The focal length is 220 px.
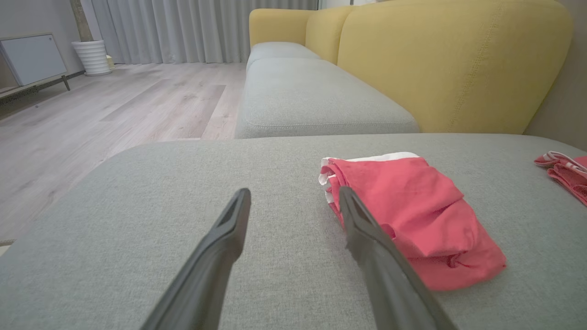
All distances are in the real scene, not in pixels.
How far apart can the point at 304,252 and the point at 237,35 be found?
381.1 cm

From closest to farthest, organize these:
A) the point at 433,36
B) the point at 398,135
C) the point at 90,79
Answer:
the point at 398,135, the point at 433,36, the point at 90,79

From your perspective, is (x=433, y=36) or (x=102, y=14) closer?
(x=433, y=36)

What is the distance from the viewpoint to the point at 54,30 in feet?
7.066

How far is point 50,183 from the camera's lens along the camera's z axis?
906 millimetres

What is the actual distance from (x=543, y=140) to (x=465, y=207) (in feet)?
1.777

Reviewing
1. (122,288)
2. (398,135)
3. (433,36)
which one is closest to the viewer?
(122,288)

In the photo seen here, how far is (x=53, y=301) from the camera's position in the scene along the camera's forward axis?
0.186 meters

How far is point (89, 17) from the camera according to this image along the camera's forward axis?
2692 mm

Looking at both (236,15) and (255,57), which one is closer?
(255,57)

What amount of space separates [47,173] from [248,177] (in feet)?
3.999

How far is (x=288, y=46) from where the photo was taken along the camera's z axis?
208.3 centimetres

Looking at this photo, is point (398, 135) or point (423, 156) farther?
point (398, 135)

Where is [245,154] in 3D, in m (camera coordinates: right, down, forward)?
(-0.085, -0.037, 0.395)

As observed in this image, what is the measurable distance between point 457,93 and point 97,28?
429.0 cm

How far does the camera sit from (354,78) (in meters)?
1.033

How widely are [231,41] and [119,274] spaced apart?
12.499 ft

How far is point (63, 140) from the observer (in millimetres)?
1210

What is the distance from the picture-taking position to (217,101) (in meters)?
1.827

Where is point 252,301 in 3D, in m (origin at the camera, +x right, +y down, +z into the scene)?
(-0.035, 0.109, 0.192)

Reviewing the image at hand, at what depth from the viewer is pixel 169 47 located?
322.7cm

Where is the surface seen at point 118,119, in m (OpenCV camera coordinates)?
(-1.193, -0.380, 1.486)

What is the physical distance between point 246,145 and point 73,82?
310.7 centimetres
